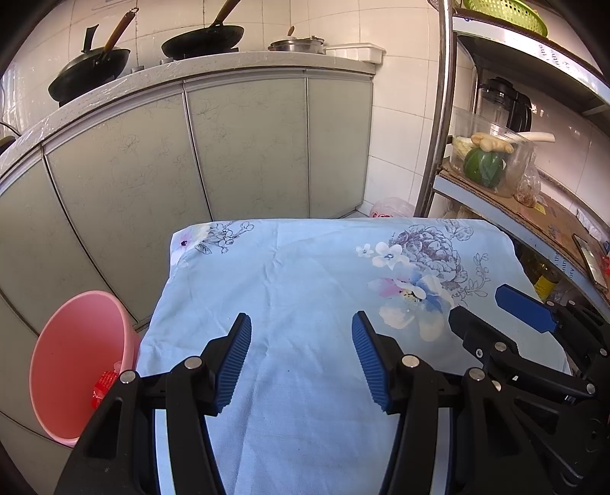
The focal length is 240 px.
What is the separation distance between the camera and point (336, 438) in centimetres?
14.3

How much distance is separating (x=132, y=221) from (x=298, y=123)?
0.59 metres

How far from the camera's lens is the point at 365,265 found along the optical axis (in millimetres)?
279

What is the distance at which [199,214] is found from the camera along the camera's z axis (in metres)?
0.64

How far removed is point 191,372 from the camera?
6.9 cm

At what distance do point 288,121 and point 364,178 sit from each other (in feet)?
1.84

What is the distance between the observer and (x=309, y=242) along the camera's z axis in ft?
0.99

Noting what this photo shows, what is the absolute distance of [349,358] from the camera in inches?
7.74

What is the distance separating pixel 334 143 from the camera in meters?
0.84

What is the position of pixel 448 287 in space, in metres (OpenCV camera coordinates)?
(0.178, 0.035, 0.251)

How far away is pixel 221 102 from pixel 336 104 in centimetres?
44.5

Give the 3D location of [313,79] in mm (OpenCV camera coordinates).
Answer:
(31, -595, 612)

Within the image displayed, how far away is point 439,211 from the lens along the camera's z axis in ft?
2.57

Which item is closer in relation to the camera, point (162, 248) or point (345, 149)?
point (162, 248)

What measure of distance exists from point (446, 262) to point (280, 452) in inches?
11.69

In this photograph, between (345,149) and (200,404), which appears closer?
(200,404)

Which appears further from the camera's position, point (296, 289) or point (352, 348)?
point (296, 289)

